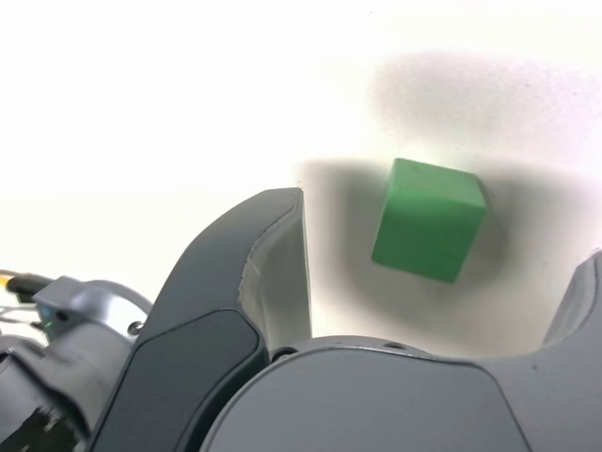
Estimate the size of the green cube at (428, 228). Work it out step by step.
True span ≈ 5.3 cm
Edges: (418, 273), (444, 167)
Span in the image = √((444 - 418)² + (273 - 167)²) = 109 px
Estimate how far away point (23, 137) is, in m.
0.251
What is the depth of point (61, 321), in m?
0.287
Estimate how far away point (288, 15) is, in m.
0.170
